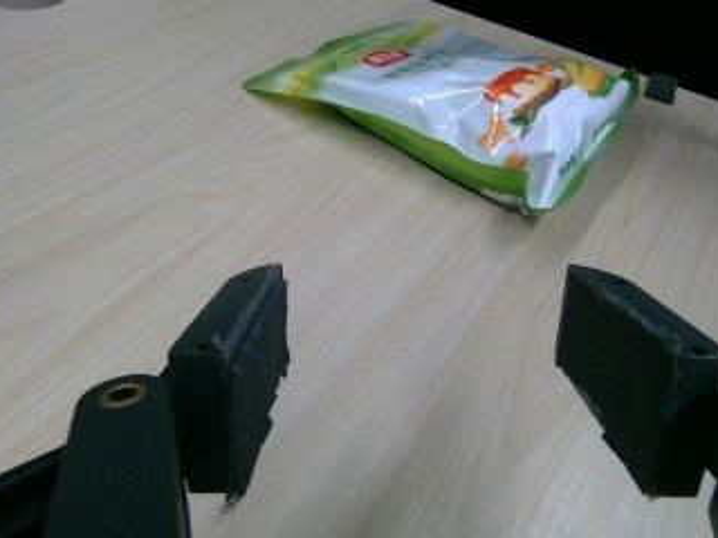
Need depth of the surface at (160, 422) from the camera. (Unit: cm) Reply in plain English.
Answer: The camera is separated from the surface at (160, 422) by 6.2 cm.
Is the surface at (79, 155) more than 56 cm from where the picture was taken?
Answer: no
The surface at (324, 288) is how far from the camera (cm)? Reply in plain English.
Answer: Along the camera's viewing axis, the surface at (324, 288) is 20.9 cm out.
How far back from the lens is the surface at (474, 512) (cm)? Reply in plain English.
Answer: The z-distance from the camera to the surface at (474, 512) is 15.1 cm.
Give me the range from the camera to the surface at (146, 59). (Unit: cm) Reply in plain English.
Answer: The camera sees the surface at (146, 59) at a depth of 32.9 cm.
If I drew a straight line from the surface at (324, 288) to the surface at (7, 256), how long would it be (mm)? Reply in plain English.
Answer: Between the surface at (324, 288) and the surface at (7, 256), the distance is 132 mm.
